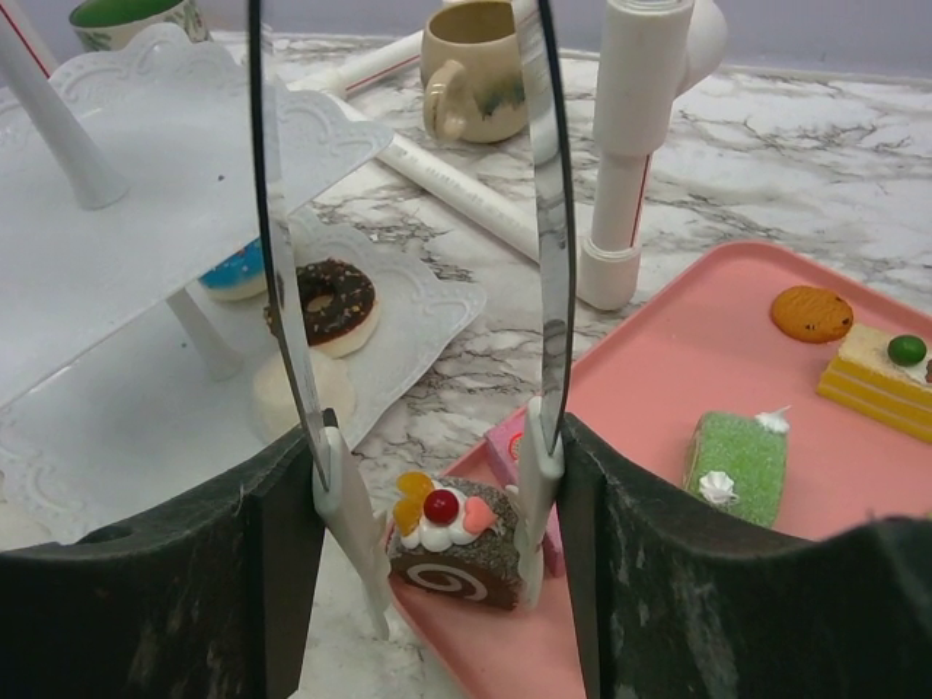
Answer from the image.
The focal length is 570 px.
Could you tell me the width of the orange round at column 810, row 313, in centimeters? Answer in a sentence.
The breadth of the orange round at column 810, row 313 is about 4.3 cm.

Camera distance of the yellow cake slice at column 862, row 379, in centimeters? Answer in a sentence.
The distance between the lens and the yellow cake slice at column 862, row 379 is 27.2 cm.

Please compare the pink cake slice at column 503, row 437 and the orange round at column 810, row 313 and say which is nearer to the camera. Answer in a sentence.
In the depth comparison of the pink cake slice at column 503, row 437 and the orange round at column 810, row 313, the closer one is the pink cake slice.

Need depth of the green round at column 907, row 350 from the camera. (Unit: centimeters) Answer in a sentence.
In camera coordinates, the green round at column 907, row 350 has a depth of 25.8 cm.

